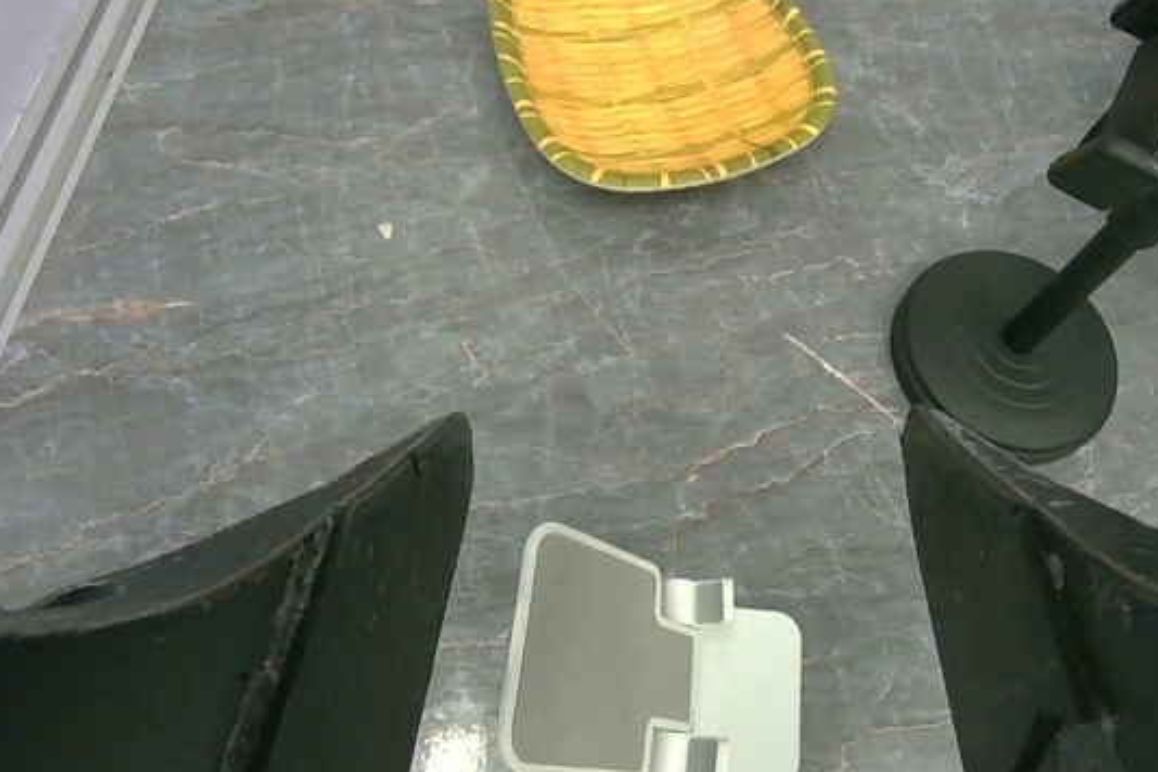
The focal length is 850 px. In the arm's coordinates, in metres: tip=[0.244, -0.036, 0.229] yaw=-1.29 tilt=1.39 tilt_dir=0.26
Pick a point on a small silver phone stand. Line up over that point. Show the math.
Small silver phone stand: at (653, 684)
Going straight down, the gripper lands at: (641, 598)
Error right in the picture ≈ 0.006 m
Error up in the picture ≈ -0.024 m
Picture right, in the arm's axes = (cos(yaw), sin(yaw)) = (cos(-1.29), sin(-1.29)) = (0.277, -0.961)
Picture up, in the arm's axes = (-sin(yaw), cos(yaw)) = (0.961, 0.277)
Move = error right * picture right + error up * picture up = 0.006 * (0.277, -0.961) + (-0.024) * (0.961, 0.277) = (-0.021, -0.012) m
Goal = tip + move = (0.244, -0.036) + (-0.021, -0.012) = (0.223, -0.048) m
Length of the move = sqrt((-0.021)^2 + (-0.012)^2) = 0.024 m
Already lined up (within 0.02 m)? 0.024 >= 0.02, so no
